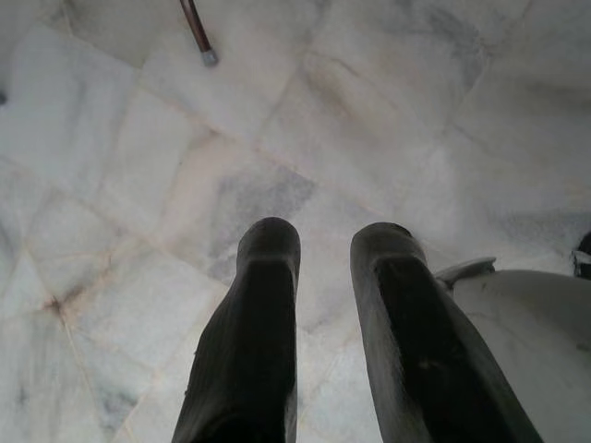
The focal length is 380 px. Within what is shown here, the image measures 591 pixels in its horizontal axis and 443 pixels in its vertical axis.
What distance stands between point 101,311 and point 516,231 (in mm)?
767

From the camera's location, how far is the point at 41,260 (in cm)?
75.6

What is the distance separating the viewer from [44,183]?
29.48 inches

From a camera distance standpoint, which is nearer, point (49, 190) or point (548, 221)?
point (548, 221)

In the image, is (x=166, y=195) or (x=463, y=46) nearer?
(x=463, y=46)

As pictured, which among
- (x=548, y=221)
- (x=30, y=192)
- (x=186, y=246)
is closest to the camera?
(x=548, y=221)

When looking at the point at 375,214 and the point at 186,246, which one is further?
the point at 186,246

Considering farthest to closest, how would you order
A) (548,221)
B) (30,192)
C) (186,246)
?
(30,192), (186,246), (548,221)

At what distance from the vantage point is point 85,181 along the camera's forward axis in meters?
0.731

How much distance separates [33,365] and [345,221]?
0.704 m

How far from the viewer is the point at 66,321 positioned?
2.471 feet

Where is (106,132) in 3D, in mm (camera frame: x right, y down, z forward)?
(-368, -173, 718)

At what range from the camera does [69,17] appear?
733 millimetres

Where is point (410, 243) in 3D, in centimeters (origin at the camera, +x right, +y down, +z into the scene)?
(2.7, 0.5, 9.1)

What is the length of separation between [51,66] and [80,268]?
407 millimetres

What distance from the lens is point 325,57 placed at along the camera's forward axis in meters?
0.633

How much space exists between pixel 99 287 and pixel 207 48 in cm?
49.6

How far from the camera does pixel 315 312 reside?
66.2 centimetres

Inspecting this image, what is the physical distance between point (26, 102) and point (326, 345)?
0.764m

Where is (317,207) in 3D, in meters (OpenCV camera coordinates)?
(0.033, -0.026, 0.648)

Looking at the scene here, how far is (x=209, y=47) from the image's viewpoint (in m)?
0.640

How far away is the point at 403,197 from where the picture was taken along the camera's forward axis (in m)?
0.622

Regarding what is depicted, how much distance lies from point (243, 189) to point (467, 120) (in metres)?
0.391
